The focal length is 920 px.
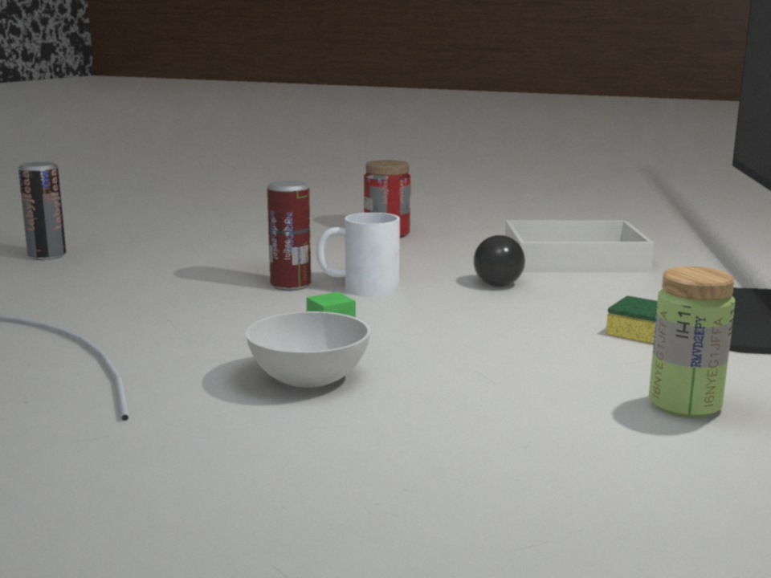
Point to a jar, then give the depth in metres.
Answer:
(691, 341), 0.786 metres

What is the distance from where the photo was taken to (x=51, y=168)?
4.227 ft

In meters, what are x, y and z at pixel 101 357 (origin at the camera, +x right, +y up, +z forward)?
(-0.287, -0.069, 0.934)

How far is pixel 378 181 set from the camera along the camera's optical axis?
141.8cm

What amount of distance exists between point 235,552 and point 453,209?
113.2cm

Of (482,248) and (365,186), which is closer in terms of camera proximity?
(482,248)

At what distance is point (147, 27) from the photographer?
496.1cm

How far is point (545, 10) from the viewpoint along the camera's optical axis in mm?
4057

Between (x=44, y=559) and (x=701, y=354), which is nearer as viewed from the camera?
(x=44, y=559)

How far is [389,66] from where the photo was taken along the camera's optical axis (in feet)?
14.549

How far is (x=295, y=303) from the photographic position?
1127mm

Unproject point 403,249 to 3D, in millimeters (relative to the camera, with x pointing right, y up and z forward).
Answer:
(27, 60, 1388)

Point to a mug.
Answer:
(367,254)

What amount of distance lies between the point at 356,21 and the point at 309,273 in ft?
11.476

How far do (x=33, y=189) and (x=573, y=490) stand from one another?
91.4 cm

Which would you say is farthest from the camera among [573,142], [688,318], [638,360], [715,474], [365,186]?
[573,142]

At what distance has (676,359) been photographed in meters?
0.796

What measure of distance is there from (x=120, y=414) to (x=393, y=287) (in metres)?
0.445

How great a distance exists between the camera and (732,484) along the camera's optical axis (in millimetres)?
696
